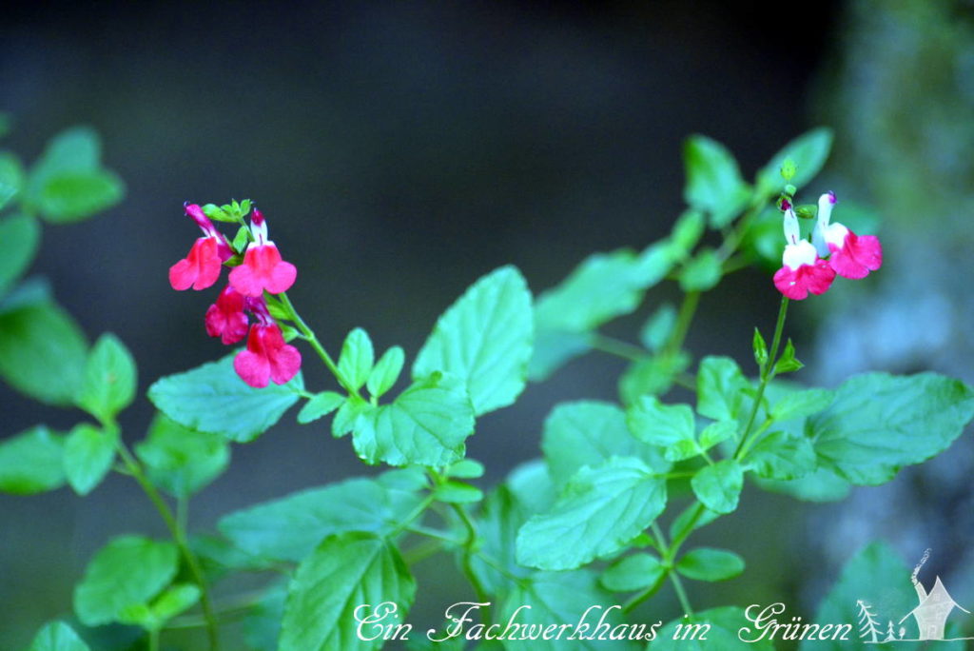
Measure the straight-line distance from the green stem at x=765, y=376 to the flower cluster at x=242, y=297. 4.0 in
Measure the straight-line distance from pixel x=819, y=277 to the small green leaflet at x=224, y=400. 4.7 in
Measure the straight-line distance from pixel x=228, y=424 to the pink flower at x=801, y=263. 4.5 in
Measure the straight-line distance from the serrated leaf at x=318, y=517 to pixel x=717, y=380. 3.7 in
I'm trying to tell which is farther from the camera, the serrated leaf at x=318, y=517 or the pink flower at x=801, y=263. the serrated leaf
